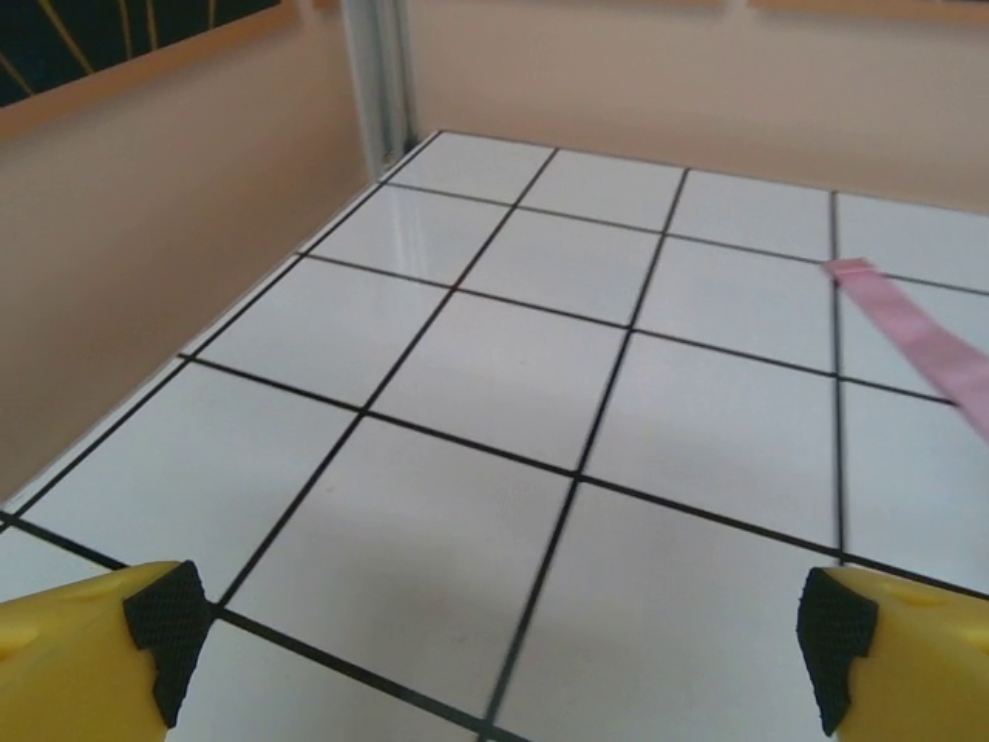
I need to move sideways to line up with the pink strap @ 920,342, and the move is 213mm right.
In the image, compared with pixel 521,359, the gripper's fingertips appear lower.
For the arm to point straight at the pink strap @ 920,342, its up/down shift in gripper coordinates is 49mm down.
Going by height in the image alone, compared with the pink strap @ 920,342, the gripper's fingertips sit lower.
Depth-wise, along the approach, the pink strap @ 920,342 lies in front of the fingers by 213mm.
